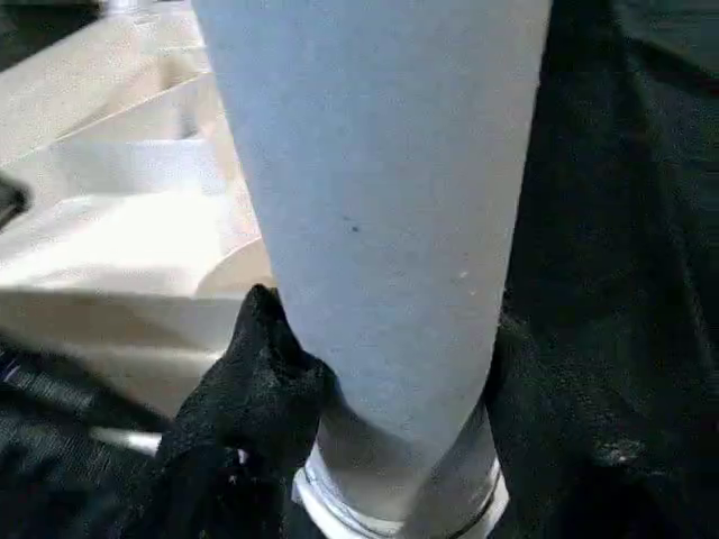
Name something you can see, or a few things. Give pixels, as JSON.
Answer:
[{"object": "tube", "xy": [382, 203]}]

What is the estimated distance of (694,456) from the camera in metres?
0.178

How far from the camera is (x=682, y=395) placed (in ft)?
0.649
